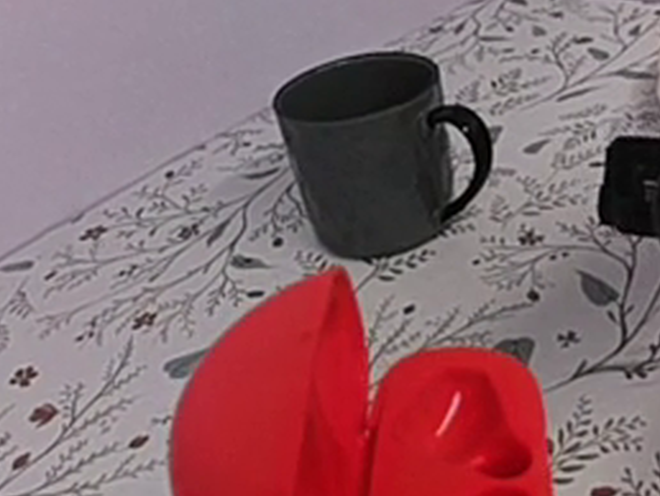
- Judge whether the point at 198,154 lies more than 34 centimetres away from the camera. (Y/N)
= Y
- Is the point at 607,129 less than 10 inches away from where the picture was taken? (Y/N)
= N
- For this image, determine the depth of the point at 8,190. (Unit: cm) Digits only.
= 57.0
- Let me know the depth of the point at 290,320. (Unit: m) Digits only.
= 0.096
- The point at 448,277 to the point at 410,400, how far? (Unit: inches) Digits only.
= 13.6
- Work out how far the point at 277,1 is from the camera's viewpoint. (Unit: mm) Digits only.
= 672
